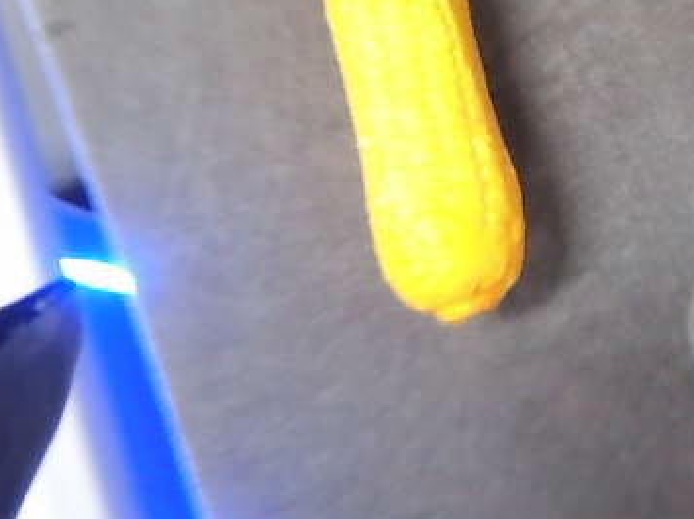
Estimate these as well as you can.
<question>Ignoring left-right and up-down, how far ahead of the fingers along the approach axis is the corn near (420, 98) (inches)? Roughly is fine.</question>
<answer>4in</answer>
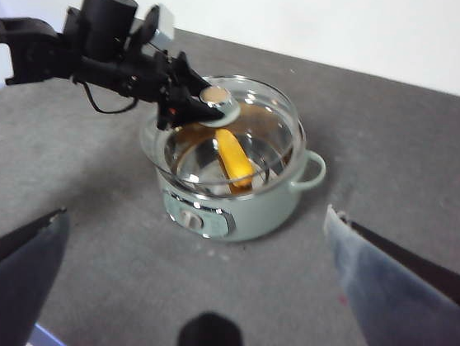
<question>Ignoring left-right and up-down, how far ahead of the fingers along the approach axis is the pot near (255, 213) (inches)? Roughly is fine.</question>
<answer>13in</answer>
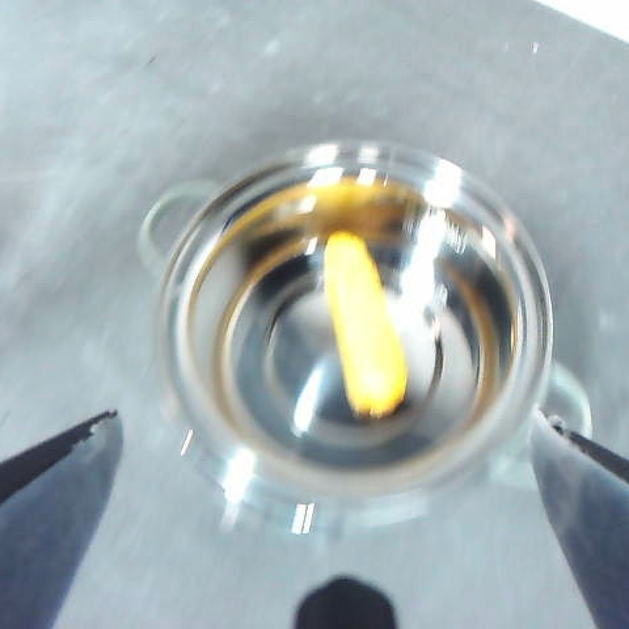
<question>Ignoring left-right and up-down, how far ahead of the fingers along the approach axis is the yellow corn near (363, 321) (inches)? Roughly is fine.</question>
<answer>10in</answer>
